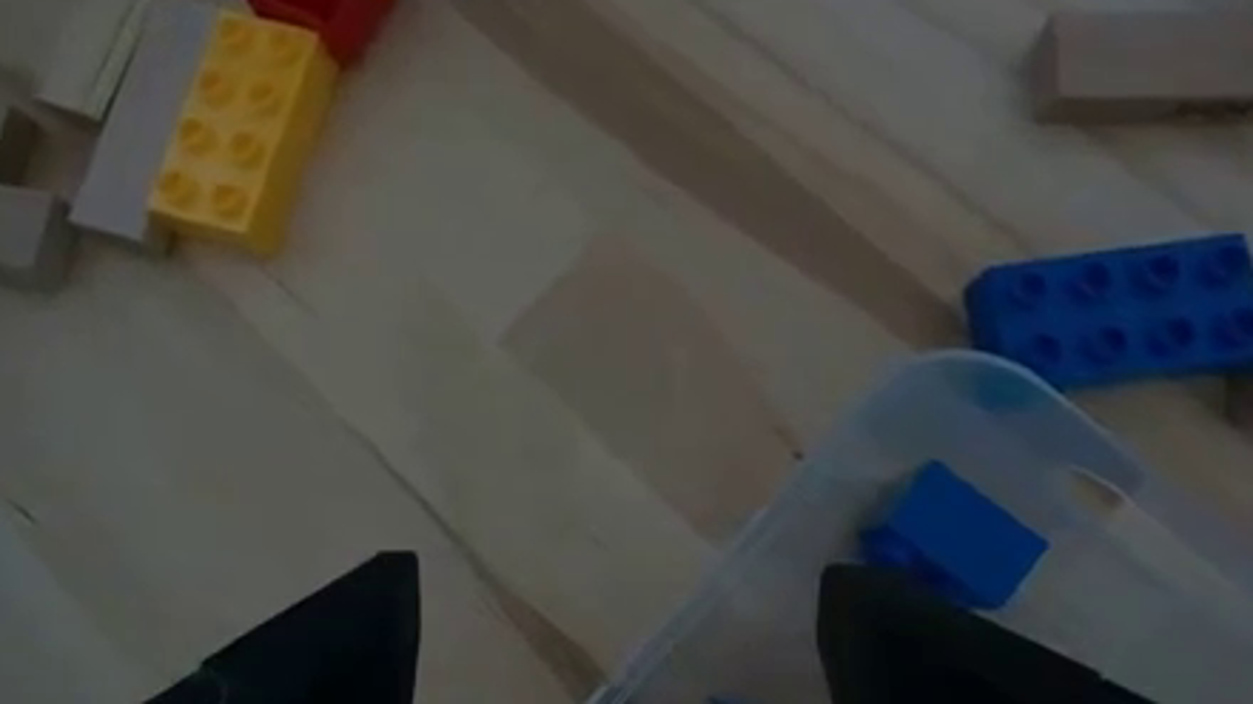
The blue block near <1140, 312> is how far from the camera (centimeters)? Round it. 23 centimeters
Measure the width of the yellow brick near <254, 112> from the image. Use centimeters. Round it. 4 centimeters
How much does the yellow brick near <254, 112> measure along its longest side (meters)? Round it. 0.06 meters
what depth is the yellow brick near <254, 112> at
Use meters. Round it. 0.26 meters
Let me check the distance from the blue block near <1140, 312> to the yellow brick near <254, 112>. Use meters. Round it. 0.24 meters
